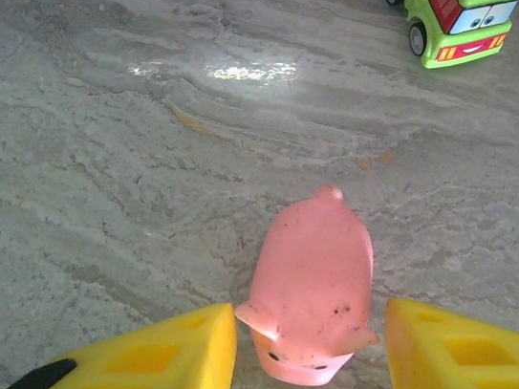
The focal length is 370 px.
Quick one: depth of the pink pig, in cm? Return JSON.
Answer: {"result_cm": 8.6}
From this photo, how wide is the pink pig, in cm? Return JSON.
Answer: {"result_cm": 3.4}
